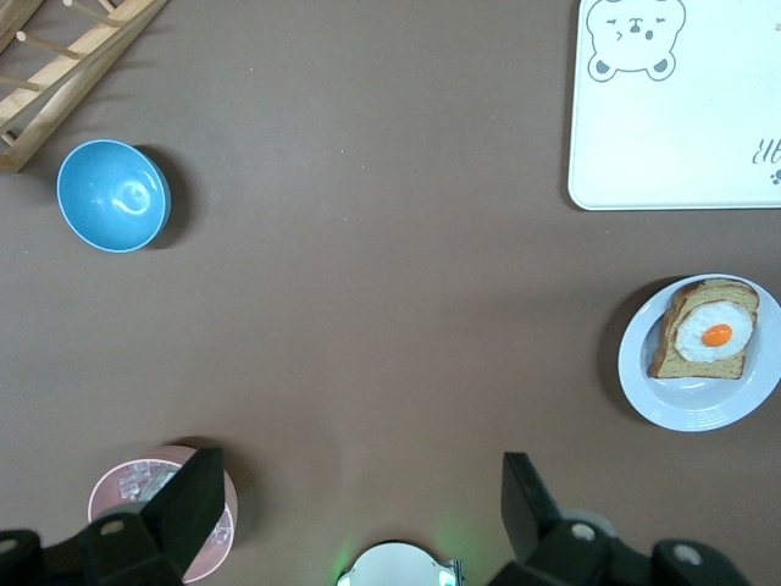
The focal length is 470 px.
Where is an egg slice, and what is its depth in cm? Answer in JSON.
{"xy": [714, 332], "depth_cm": 59.5}
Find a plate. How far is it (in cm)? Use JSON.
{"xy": [692, 403], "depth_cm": 64.6}
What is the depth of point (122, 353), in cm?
67.5
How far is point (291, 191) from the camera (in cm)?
61.6
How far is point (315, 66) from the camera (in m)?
0.580
